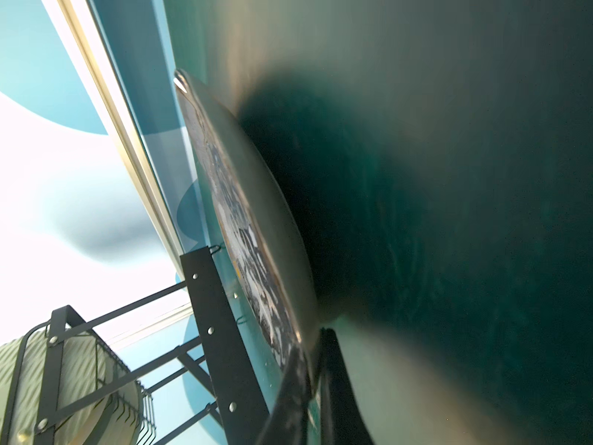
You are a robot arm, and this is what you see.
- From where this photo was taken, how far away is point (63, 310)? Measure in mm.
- I'd say 386 millimeters.
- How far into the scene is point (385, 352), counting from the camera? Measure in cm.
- It's 8.6 centimeters away.
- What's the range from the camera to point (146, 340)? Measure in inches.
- 37.5 inches.
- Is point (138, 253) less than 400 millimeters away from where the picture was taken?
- nope
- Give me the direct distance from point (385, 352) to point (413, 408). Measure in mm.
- approx 16 millimeters
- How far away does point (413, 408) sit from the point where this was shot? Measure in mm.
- Estimated at 82 millimeters.
